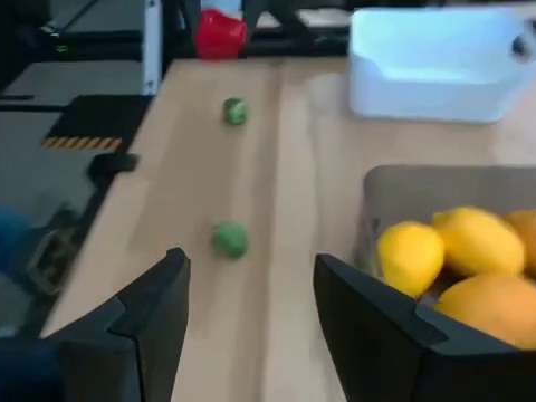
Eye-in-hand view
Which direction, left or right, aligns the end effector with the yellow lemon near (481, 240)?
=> Horizontally, the yellow lemon near (481, 240) is offset from the gripper to the right.
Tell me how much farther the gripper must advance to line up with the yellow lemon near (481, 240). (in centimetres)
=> Along the tool axis, the yellow lemon near (481, 240) sits beyond the tool tip by 14.3 centimetres.
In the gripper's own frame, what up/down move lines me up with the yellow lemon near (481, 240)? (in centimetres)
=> The up/down move of the end effector in its own frame that lines it up with the yellow lemon near (481, 240) is 6.4 centimetres down.
